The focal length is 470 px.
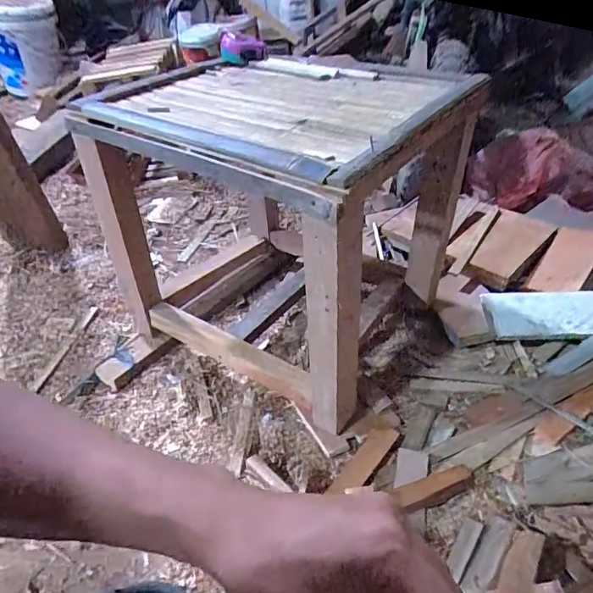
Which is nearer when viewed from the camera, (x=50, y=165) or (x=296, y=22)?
(x=50, y=165)

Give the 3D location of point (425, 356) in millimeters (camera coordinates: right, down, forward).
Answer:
(202, 93, 740)

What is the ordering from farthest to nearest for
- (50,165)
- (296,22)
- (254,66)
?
(296,22), (50,165), (254,66)

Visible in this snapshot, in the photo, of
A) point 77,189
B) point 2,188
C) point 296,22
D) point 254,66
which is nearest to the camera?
point 254,66

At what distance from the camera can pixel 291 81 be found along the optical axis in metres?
0.652

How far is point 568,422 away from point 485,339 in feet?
0.558

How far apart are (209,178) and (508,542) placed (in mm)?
1028

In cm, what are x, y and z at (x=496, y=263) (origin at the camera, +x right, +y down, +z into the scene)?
(34.4, -5.6, 81.6)

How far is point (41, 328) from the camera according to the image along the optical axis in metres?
0.818

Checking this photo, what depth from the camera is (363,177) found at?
0.399 m

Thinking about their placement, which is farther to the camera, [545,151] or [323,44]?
[323,44]

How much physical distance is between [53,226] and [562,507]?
99.8 cm

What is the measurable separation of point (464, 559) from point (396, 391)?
242 mm

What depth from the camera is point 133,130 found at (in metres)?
0.555

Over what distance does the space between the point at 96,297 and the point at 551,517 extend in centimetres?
78.7

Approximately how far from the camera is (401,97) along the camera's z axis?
563mm

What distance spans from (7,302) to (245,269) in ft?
1.483

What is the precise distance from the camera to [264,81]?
0.660 metres

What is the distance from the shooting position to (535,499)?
537 millimetres

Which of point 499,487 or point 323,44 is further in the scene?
point 323,44

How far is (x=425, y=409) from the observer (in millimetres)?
659

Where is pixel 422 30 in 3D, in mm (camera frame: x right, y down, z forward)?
(325, -689, 1224)

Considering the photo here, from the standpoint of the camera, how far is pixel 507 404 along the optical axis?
65.5 cm
